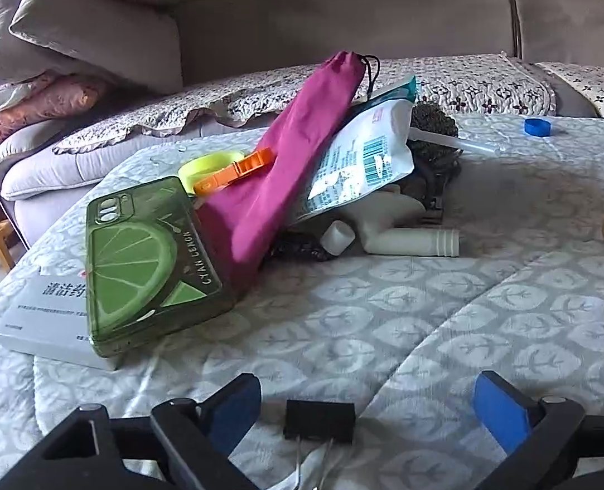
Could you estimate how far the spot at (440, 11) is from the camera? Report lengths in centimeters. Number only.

104.2

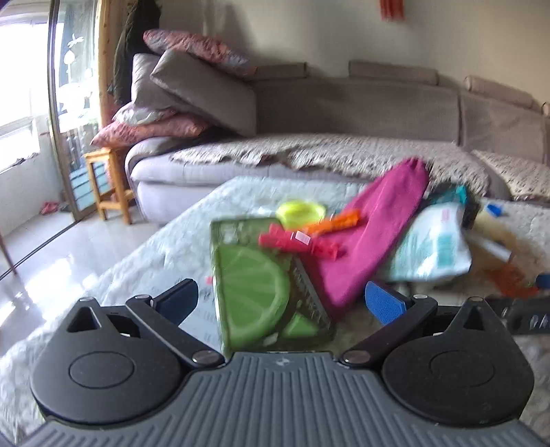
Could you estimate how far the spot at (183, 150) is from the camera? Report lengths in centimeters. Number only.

99.0

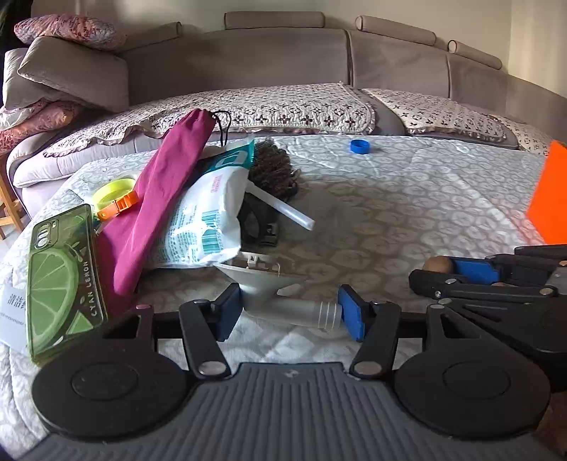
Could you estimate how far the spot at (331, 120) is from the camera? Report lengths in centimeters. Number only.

67.2

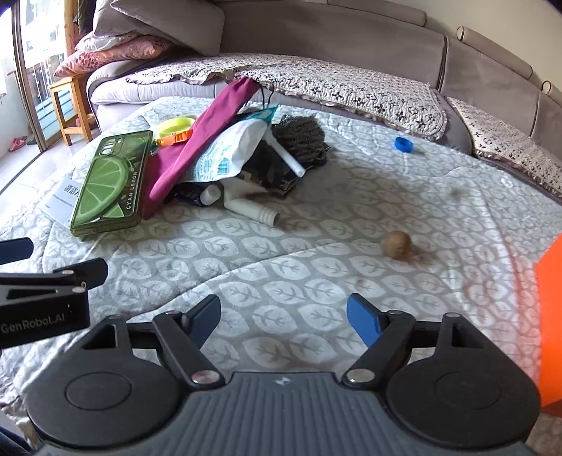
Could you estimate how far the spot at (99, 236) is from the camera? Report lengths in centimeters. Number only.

17.7

